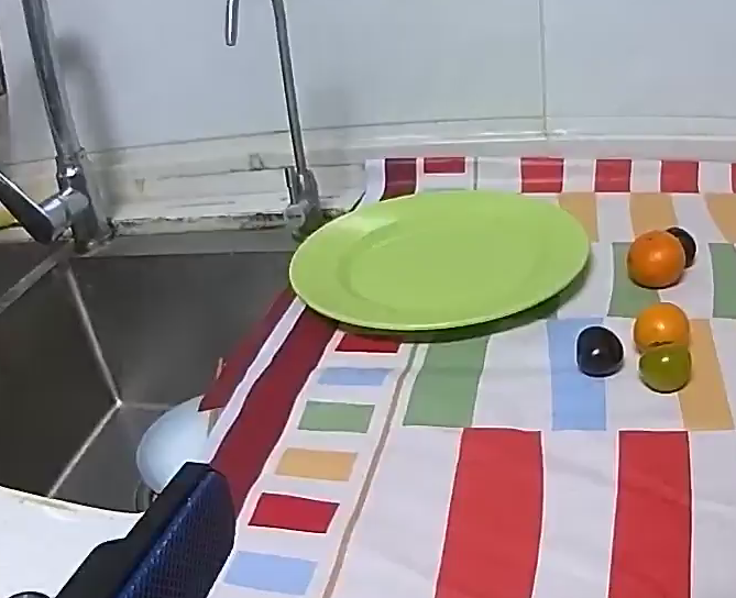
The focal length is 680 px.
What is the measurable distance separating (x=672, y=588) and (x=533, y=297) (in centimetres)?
22.2

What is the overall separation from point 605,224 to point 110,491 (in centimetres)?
55.8

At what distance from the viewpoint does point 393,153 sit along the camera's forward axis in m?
0.677

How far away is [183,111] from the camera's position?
2.391 ft

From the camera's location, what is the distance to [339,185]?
69.7 cm

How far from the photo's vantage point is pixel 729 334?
1.234 ft

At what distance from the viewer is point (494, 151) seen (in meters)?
0.645

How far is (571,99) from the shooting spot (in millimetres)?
614

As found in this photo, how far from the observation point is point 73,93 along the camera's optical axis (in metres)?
0.754

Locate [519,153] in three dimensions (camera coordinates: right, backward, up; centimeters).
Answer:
(14.6, -63.9, 14.3)

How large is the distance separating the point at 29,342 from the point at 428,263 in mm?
442

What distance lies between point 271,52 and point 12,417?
462mm

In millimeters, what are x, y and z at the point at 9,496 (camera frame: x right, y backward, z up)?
(-219, -351, -115)

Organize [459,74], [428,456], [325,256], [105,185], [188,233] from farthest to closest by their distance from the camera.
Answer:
1. [105,185]
2. [188,233]
3. [459,74]
4. [325,256]
5. [428,456]

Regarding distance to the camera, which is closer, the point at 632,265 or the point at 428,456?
the point at 428,456

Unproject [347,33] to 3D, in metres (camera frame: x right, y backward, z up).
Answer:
(-0.028, -0.639, 0.262)

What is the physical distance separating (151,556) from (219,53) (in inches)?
26.67

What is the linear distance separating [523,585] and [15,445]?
1.890 ft

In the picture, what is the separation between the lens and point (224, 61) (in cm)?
68.6

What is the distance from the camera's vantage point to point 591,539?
0.270 m

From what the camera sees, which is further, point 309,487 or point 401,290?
point 401,290

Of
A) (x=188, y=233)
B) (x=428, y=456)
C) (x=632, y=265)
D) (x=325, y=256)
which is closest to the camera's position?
(x=428, y=456)

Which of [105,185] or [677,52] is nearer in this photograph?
[677,52]
